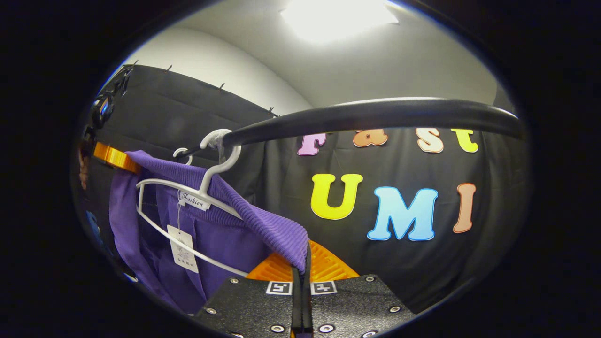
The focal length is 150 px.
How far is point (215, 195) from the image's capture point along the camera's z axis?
0.154 m

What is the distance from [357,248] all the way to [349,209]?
22.9cm

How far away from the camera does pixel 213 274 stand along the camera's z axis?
0.445 feet

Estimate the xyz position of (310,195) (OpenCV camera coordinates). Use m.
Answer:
(0.052, 0.153, 0.897)

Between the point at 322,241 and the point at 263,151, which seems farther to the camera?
the point at 263,151

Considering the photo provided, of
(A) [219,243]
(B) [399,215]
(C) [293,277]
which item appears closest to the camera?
(C) [293,277]

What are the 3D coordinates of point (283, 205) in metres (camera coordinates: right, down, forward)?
(-0.115, 0.247, 0.960)

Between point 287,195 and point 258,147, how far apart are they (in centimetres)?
54.7

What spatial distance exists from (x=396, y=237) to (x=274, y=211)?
2.571 ft

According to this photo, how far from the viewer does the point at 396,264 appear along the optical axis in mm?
450

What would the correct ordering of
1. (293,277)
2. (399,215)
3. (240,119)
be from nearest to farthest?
(293,277), (399,215), (240,119)

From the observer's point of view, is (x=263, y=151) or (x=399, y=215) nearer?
(x=399, y=215)

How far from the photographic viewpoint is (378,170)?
2.361ft

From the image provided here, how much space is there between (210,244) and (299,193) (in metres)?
0.802

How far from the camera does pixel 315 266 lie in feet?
0.286

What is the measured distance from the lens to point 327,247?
677 mm

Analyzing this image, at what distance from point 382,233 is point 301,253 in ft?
2.095

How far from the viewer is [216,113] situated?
100.6 centimetres

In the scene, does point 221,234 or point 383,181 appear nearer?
point 221,234

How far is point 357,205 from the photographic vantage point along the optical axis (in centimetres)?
70.2

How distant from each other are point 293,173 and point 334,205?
40.1 centimetres

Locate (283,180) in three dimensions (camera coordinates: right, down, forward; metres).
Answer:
(-0.130, 0.068, 1.077)

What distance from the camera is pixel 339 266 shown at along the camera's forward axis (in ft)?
0.275
